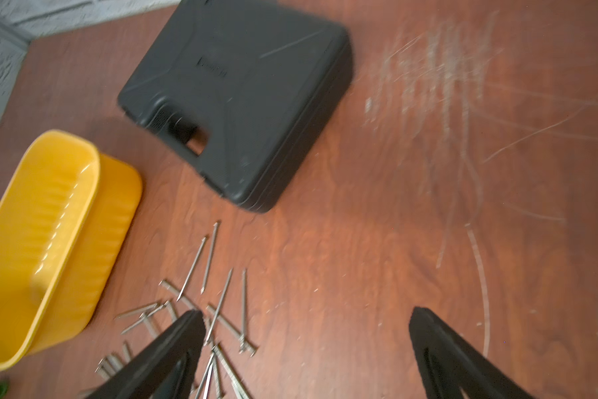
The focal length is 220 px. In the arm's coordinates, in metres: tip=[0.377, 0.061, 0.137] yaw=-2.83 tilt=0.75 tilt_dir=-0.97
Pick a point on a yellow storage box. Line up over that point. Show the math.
Yellow storage box: at (71, 195)
Going straight down, the gripper lands at: (343, 286)
Offset right in the image: about -0.412 m
Offset up in the image: about 0.106 m
Image right, in the arm's axes = (cos(yaw), sin(yaw)) = (cos(-2.83), sin(-2.83)) = (-0.952, -0.307)
Image up, in the arm's axes = (-sin(yaw), cos(yaw)) = (0.307, -0.952)
Move = offset right * image right + offset up * image up = -0.412 * (-0.952, -0.307) + 0.106 * (0.307, -0.952) = (0.425, 0.026) m
Goal = tip + move = (0.377, 0.061) + (0.425, 0.026) = (0.802, 0.087) m
Length of the move = sqrt(0.425^2 + 0.026^2) = 0.426 m
Lined up to begin with (within 0.02 m)? 0.426 >= 0.02, so no
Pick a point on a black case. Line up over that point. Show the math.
Black case: at (244, 69)
Going straight down, the gripper lands at: (343, 286)
Offset right in the image: about -0.084 m
Offset up in the image: about 0.192 m
Image right, in the arm's axes = (cos(yaw), sin(yaw)) = (cos(-2.83), sin(-2.83)) = (-0.952, -0.307)
Image up, in the arm's axes = (-sin(yaw), cos(yaw)) = (0.307, -0.952)
Move = offset right * image right + offset up * image up = -0.084 * (-0.952, -0.307) + 0.192 * (0.307, -0.952) = (0.139, -0.157) m
Goal = tip + move = (0.377, 0.061) + (0.139, -0.157) = (0.516, -0.096) m
Length of the move = sqrt(0.139^2 + (-0.157)^2) = 0.210 m
Lined up to begin with (within 0.02 m)? 0.210 >= 0.02, so no
